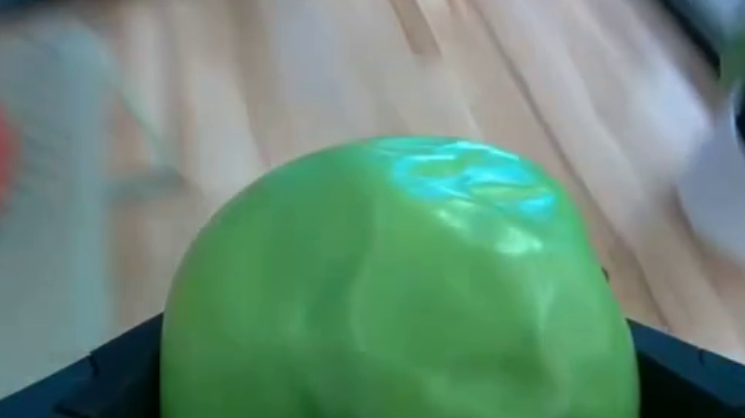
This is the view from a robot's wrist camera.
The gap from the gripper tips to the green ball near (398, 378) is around 5 centimeters.
